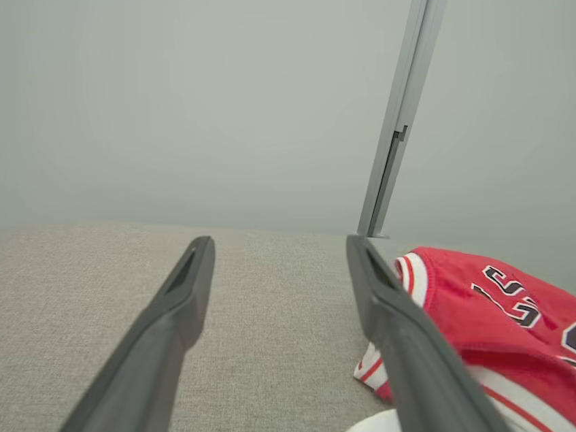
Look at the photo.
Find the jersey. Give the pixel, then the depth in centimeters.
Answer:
column 532, row 316, 28.0 centimetres
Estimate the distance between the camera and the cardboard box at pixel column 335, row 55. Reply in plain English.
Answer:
I can't answer that: there isn't a cardboard box in the photo.
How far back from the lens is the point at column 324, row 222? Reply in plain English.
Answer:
Its depth is about 78.4 centimetres.
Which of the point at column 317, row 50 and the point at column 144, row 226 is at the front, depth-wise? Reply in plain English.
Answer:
It's the point at column 144, row 226.
